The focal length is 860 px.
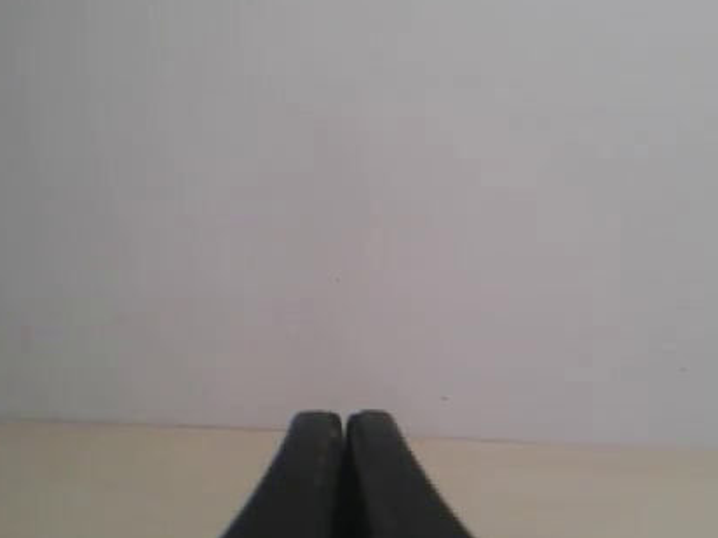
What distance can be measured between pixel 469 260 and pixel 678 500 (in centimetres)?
25.4

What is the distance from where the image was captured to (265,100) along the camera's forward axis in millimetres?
710

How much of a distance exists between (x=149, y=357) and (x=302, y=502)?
77.1cm

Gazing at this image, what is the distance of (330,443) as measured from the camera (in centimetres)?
10.5

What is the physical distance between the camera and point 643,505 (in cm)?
70.7

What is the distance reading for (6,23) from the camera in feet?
2.368

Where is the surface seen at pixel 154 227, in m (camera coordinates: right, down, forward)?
(-0.186, -0.038, 0.775)

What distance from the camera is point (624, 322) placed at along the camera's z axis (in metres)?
0.735

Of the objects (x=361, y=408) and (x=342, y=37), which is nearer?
(x=342, y=37)

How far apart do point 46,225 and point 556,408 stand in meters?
0.496

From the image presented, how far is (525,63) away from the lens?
66.6 cm

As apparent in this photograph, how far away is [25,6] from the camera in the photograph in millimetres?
713

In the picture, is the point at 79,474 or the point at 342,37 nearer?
the point at 342,37

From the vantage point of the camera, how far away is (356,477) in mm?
98

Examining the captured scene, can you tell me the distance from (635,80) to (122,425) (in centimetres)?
57.2

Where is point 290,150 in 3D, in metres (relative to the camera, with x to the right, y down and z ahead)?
(-0.058, -0.101, 0.724)

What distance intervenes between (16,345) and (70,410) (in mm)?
84

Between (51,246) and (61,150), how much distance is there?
9.7 cm

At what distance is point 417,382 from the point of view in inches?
31.29

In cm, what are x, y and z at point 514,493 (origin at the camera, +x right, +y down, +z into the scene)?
(13.1, 18.9, 73.7)
